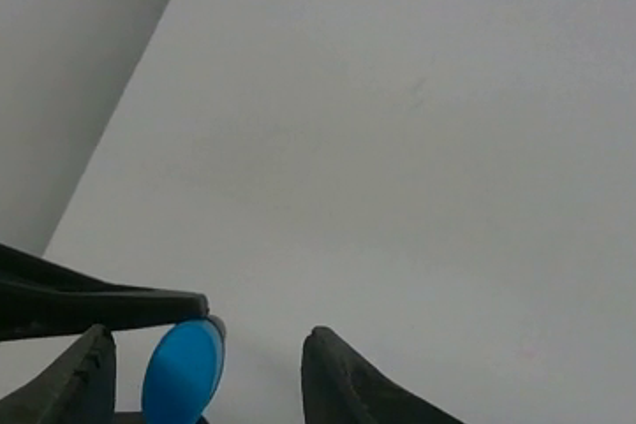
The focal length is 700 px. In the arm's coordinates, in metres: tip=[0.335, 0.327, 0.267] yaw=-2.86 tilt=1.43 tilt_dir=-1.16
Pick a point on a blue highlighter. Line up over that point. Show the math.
Blue highlighter: pixel (184, 370)
Where the gripper would land: (220, 348)
Offset right in the picture ~ -0.009 m
Offset up in the picture ~ -0.004 m
Picture right, in the arm's axes = (cos(yaw), sin(yaw)) = (cos(-2.86), sin(-2.86)) = (-0.961, -0.278)
Picture up, in the arm's axes = (-sin(yaw), cos(yaw)) = (0.278, -0.961)
Move = offset right * picture right + offset up * picture up = -0.009 * (-0.961, -0.278) + (-0.004) * (0.278, -0.961) = (0.008, 0.006) m
Goal = tip + move = (0.335, 0.327) + (0.008, 0.006) = (0.343, 0.333) m
Length of the move = sqrt(0.008**2 + 0.006**2) = 0.010 m
Already lined up (within 0.02 m)? 0.010 < 0.02, so yes
